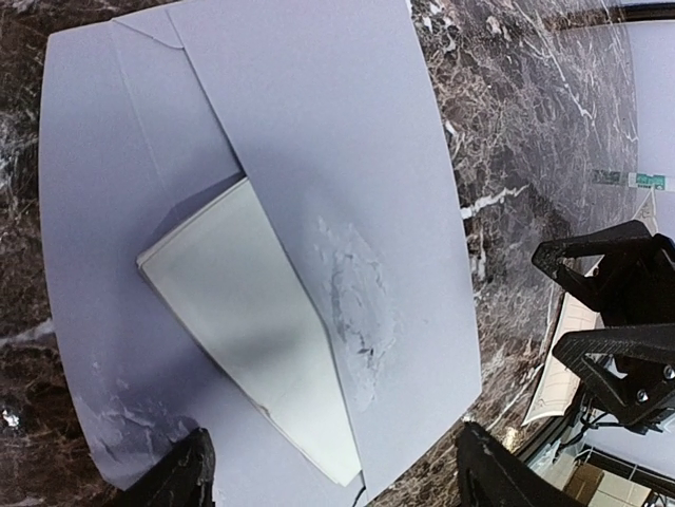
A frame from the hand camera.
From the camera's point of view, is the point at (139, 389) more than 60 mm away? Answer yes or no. yes
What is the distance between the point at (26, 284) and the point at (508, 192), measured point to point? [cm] 21.5 cm
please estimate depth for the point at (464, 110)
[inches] 6.0 in
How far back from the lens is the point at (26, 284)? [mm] 69 mm
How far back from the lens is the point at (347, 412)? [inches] 5.4 in
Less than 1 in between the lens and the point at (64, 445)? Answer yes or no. no
